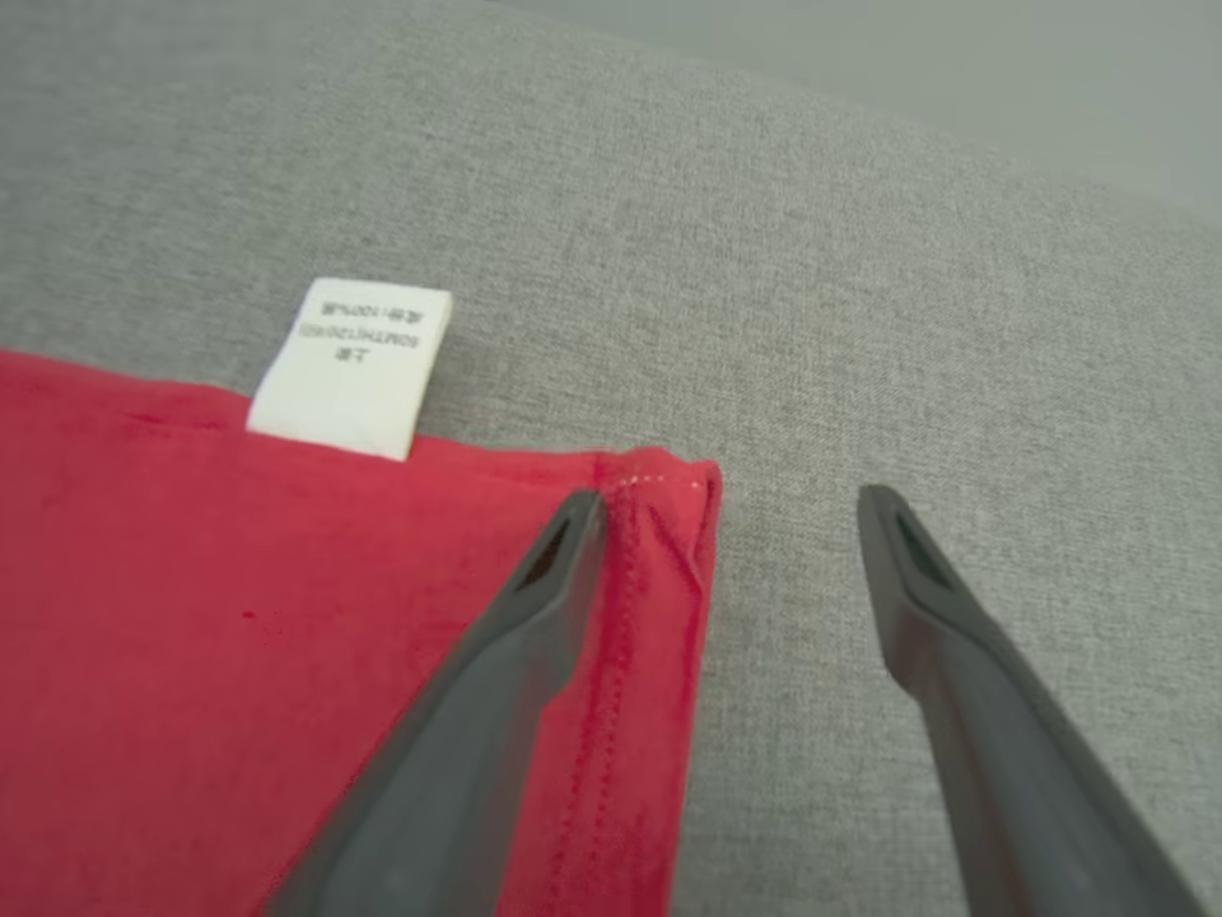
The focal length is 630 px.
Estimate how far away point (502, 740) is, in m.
0.067
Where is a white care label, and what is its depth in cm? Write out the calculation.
Position in the image: (355, 363)
Edge pixels: (285, 341), (426, 384)
Span in the image = √((426 - 285)² + (384 - 341)²) = 147 px
Actual span ≈ 2.6 cm
Distance from the camera = focal length × actual span / span in the image = 630 × 2.6 / 147 = 11.1 cm
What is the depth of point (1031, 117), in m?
0.469
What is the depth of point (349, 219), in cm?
13.6
